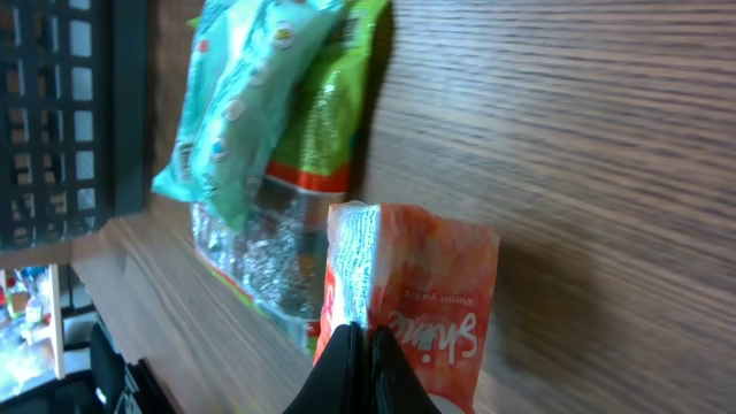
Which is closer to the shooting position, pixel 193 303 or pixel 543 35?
pixel 543 35

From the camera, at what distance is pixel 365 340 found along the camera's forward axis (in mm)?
86

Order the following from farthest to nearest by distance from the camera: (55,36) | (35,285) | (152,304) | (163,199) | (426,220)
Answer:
(35,285) > (152,304) > (163,199) > (55,36) > (426,220)

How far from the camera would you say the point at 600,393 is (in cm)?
11.8

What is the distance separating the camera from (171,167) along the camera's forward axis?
193 millimetres

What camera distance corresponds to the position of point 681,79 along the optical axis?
0.325 ft

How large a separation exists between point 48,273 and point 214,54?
6.748ft

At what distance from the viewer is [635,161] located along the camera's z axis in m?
0.11

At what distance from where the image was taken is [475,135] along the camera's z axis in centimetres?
13.9

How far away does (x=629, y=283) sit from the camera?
4.34 inches

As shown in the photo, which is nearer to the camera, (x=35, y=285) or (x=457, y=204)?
(x=457, y=204)

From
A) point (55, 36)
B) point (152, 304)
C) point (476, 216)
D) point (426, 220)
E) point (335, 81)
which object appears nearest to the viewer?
point (426, 220)

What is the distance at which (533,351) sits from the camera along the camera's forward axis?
131 millimetres

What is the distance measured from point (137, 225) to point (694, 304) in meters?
0.47

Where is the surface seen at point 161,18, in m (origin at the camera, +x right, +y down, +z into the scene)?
(-0.178, -0.164, 0.324)

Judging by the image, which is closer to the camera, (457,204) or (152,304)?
(457,204)

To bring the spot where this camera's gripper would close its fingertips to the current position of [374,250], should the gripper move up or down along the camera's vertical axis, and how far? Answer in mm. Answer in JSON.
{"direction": "up", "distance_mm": 24}

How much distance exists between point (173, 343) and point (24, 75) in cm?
26.7

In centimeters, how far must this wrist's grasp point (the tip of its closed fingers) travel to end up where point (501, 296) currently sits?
6.6

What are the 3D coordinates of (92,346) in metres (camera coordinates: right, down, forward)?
(-1.476, 0.765, 2.005)

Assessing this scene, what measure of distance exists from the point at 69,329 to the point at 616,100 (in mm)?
2677

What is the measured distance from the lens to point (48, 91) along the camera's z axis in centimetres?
30.0

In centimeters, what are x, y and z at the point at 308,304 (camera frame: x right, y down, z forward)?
(-2.8, 4.9, 18.6)

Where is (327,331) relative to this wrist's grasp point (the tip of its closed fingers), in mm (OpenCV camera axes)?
(-10, 1, 12)

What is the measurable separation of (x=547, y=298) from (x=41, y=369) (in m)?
2.44

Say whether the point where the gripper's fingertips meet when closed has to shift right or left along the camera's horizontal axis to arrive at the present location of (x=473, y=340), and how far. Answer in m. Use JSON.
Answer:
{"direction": "right", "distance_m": 0.032}

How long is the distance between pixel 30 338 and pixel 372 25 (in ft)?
7.59
